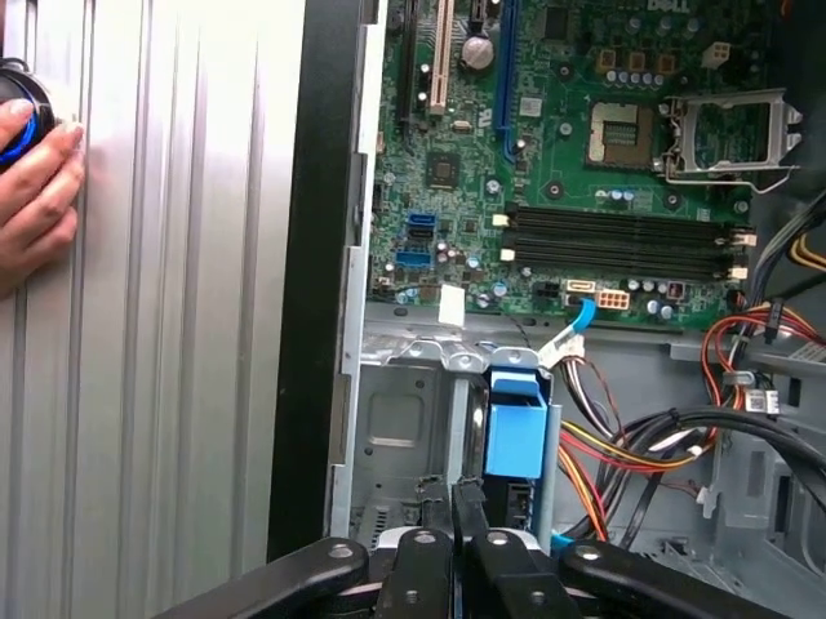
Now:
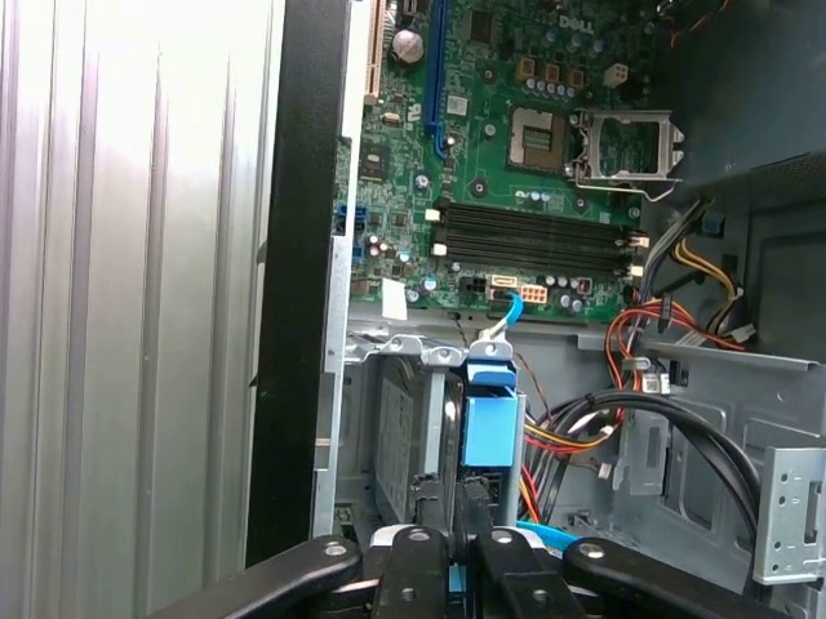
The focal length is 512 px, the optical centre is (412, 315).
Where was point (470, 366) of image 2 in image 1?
[494, 373]
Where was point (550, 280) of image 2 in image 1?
[633, 284]
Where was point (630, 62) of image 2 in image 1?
[736, 38]
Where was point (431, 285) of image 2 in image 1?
[501, 291]
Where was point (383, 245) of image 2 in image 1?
[452, 252]
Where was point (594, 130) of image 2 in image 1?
[688, 119]
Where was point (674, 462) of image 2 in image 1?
[795, 494]
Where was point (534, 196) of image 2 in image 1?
[616, 195]
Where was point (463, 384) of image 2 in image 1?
[489, 391]
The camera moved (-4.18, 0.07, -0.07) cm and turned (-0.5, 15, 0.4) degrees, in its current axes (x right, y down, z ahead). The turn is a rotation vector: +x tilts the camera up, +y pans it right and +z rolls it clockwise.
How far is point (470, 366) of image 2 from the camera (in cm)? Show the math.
Match in image 1: (494, 373)
Lens distortion: small
Without the rotation = (494, 373) rotated by (0.5, -15, -0.4) degrees = (359, 368)
Shift in x = 359 − 470 = -111 px
Pixels from centre = 359 − 412 = -53 px
Depth = (focal length × move right − pixels from centre × move ahead) / shift = (512 × (-4.18) − (-53) × (-0.07)) / (-111) = (-2140.16 − 3.71) / (-111) = -2143.87 / (-111) = 19.3 cm
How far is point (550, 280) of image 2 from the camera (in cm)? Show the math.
Match in image 1: (633, 284)
Lens distortion: small
Without the rotation = (633, 284) rotated by (0.5, -15, -0.4) degrees = (487, 281)
Shift in x = 487 − 550 = -63 px
Pixels from centre = 487 − 412 = 75 px
Depth = (focal length × move right − pixels from centre × move ahead) / shift = (512 × (-4.18) − 75 × (-0.07)) / (-63) = (-2140.16 − (-5.25)) / (-63) = -2134.91 / (-63) = 33.9 cm
